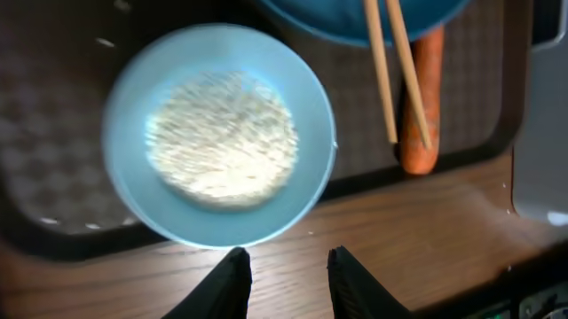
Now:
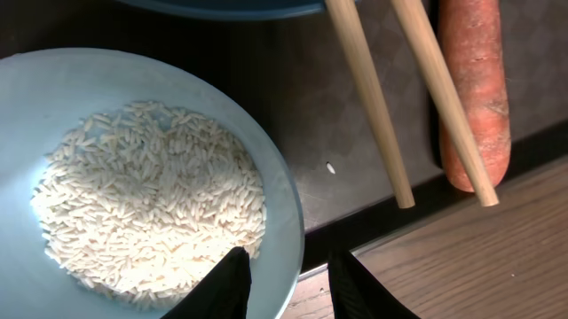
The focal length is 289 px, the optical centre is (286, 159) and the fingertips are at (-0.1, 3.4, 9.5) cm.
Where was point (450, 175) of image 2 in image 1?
[404, 162]
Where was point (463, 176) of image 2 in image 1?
[413, 162]
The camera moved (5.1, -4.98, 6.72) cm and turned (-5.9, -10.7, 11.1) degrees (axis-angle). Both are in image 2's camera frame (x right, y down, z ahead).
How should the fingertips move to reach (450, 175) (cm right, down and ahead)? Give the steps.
Same point in image 1: (404, 162)
Lens distortion: small
Without the rotation = (404, 162) rotated by (5.9, 10.7, -11.1) degrees = (469, 100)
Parallax in y = 100 - 175 = -75 px
Pixels from centre = 100 - 159 = -59 px
Depth = (focal length * move down - pixels from centre * move ahead) / parallax = (289 * (-4.98) - (-59) * 6.72) / (-75) = (-1439.22 - (-396.48)) / (-75) = -1042.74 / (-75) = 13.9 cm
Right of the camera = (x - centre x) * depth / focal length = (450 - 286) * 13.9 / 289 = 7.9 cm
Down from the camera = (y - centre y) * depth / focal length = (175 - 159) * 13.9 / 289 = 0.8 cm
Offset = (right, down, depth) - fingertips = (7.9, 0.8, 13.9) - (-0.1, 3.4, 9.5) = (8.0, -2.6, 4.4) cm
Would the fingertips close on that exact spot? no
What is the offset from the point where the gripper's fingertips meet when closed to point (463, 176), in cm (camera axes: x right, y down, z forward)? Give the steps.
Same point in image 1: (413, 162)
Lens distortion: small
Without the rotation = (413, 162) rotated by (5.9, 10.7, -11.1) degrees = (480, 98)
Parallax in y = 98 - 176 = -78 px
Pixels from centre = 98 - 159 = -61 px
Depth = (focal length * move down - pixels from centre * move ahead) / parallax = (289 * (-4.98) - (-61) * 6.72) / (-78) = (-1439.22 - (-409.92)) / (-78) = -1029.3 / (-78) = 13.2 cm
Right of the camera = (x - centre x) * depth / focal length = (463 - 286) * 13.2 / 289 = 8.1 cm
Down from the camera = (y - centre y) * depth / focal length = (176 - 159) * 13.2 / 289 = 0.8 cm
Offset = (right, down, depth) - fingertips = (8.1, 0.8, 13.2) - (-0.1, 3.4, 9.5) = (8.2, -2.6, 3.7) cm
Would the fingertips close on that exact spot? no
